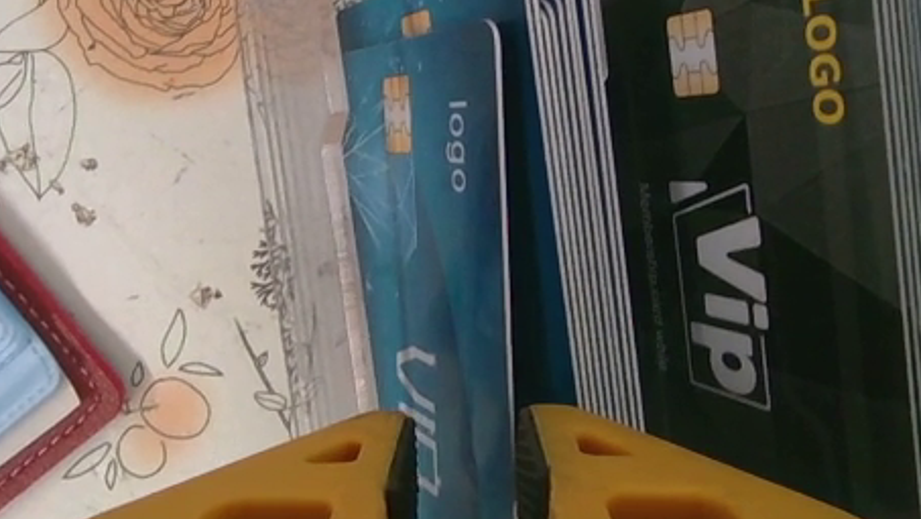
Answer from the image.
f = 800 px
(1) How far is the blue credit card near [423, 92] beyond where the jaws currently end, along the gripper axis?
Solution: 2.2 cm
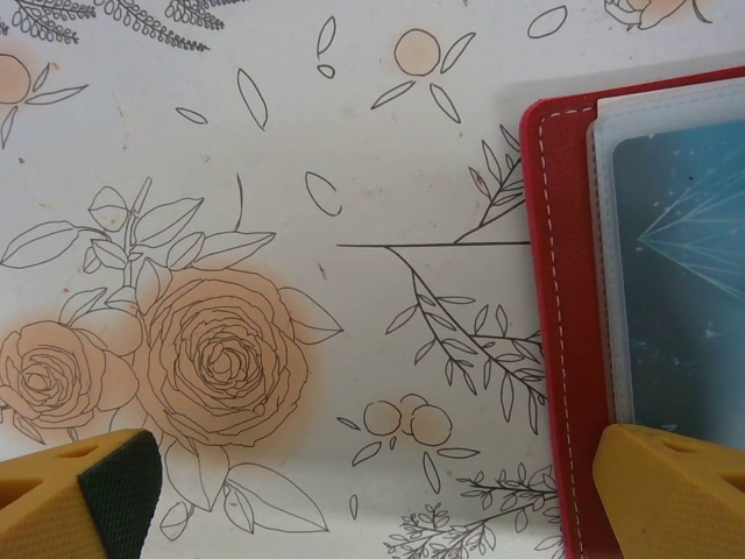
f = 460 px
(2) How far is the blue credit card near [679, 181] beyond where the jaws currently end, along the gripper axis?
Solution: 1.6 cm
